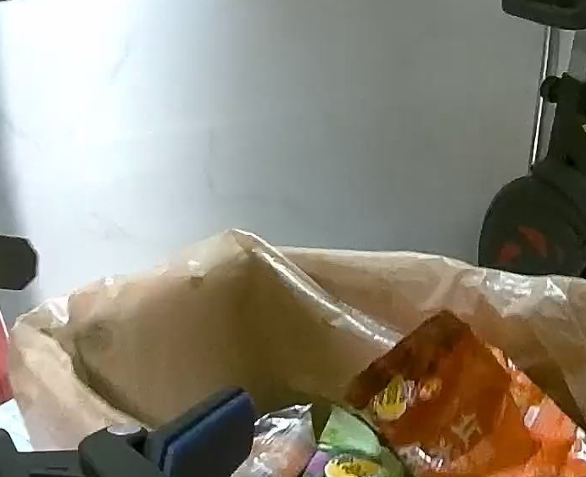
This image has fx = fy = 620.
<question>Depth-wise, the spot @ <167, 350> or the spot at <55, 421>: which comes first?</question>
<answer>spot at <55, 421></answer>
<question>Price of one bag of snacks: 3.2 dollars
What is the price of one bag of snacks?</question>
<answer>3.2 dollars</answer>
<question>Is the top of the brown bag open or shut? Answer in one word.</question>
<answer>Open</answer>
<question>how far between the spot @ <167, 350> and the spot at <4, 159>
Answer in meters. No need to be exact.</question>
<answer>1.0</answer>
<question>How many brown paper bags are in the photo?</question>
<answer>There is one brown paper bag.</answer>
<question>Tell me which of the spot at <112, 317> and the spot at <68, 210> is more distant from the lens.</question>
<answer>spot at <68, 210></answer>
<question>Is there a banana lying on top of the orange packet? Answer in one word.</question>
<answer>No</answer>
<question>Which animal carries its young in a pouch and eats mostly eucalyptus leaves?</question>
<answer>The koala carries its young in a pouch and eats mostly eucalyptus leaves.</answer>
